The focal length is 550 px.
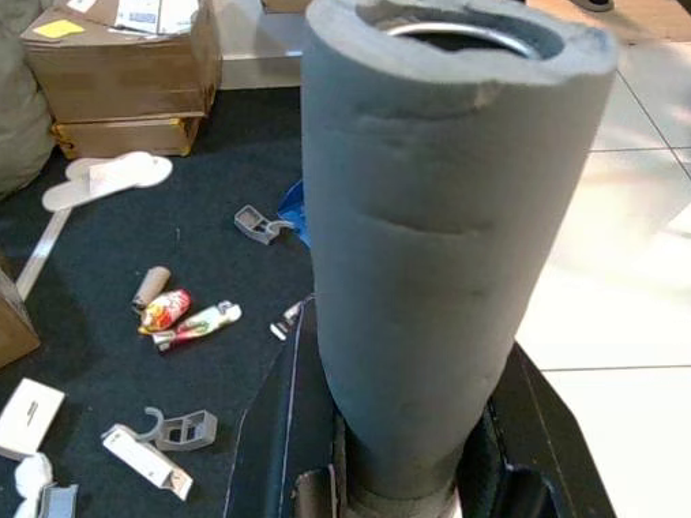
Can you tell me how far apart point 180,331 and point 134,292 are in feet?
0.527

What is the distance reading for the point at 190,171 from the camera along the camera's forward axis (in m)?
1.314

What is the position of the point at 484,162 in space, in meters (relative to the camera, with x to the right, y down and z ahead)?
(0.014, -0.010, 0.056)

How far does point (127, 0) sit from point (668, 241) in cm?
133.0

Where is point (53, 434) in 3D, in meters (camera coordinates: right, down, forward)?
(-0.474, 0.283, 0.913)

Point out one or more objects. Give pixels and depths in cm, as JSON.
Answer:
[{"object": "broom handle", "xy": [434, 262], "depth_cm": 6.4}]

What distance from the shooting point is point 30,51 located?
1155 millimetres

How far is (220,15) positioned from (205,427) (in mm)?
1038

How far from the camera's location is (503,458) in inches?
2.64

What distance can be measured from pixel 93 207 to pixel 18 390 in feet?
1.576

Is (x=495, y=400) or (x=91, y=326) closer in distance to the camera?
(x=495, y=400)

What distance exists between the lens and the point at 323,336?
0.065 m

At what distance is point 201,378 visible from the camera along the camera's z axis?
963mm

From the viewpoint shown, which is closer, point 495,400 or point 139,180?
point 495,400

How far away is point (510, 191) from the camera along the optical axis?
0.059 metres

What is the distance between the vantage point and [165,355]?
3.266 ft

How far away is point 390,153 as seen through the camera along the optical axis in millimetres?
57

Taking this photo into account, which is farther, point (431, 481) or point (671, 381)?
point (671, 381)
